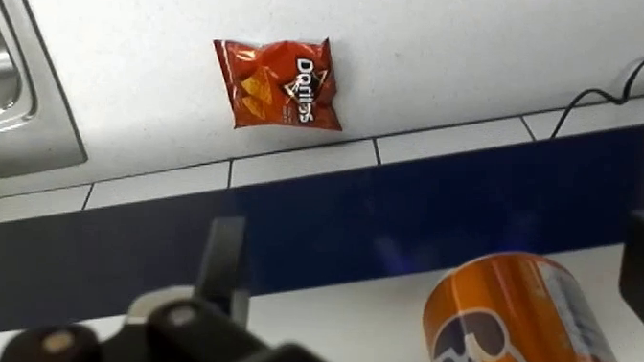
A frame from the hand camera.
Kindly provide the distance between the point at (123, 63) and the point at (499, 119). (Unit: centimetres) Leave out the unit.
50.0
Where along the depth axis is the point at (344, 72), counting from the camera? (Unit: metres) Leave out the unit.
0.902
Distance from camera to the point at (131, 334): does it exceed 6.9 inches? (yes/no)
no
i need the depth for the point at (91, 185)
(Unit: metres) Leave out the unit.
0.978
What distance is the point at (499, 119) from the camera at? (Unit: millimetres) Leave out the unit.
950
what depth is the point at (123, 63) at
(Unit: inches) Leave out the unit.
34.8
